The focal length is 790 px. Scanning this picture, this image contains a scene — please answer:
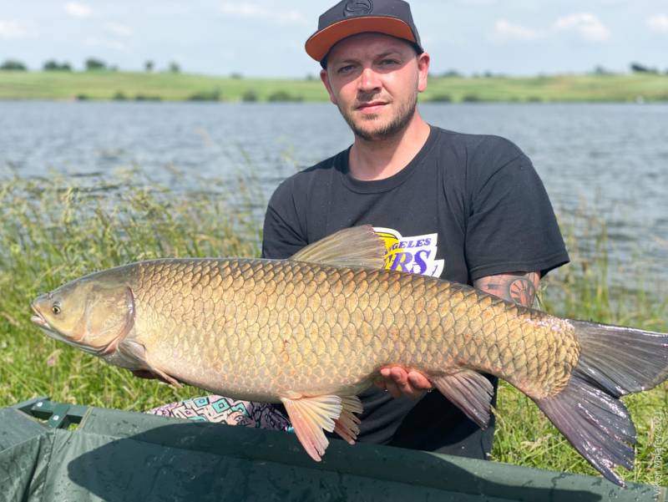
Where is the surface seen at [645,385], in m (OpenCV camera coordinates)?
(0.62, 0.27, 1.57)

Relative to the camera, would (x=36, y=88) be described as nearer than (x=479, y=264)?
No

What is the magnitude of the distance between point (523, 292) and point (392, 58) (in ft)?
2.58

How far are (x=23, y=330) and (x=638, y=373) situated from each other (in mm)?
3034

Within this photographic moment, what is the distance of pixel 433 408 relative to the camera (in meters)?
2.19

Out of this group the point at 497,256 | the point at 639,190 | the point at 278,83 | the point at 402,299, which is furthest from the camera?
the point at 278,83

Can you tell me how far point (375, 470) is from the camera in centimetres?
191

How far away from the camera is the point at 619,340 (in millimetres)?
1594

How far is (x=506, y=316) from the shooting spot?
1.66 meters

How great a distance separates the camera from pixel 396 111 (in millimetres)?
2266

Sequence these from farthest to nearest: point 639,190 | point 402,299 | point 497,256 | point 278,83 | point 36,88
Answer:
point 278,83 → point 36,88 → point 639,190 → point 497,256 → point 402,299

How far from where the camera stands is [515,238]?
2076 millimetres

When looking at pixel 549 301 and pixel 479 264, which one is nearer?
pixel 479 264

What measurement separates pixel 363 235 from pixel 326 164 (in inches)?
26.9

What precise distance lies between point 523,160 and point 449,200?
0.24 meters

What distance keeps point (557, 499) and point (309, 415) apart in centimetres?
59

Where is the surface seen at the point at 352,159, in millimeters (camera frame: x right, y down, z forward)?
(57, -280, 2404)

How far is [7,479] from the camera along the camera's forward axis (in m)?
2.06

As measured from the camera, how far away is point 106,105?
43531 mm

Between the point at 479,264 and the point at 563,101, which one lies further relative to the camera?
the point at 563,101

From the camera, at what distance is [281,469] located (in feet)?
6.59

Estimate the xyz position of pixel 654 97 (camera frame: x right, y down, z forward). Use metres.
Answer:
(21.47, -10.30, 52.97)

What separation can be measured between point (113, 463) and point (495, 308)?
1.13 m
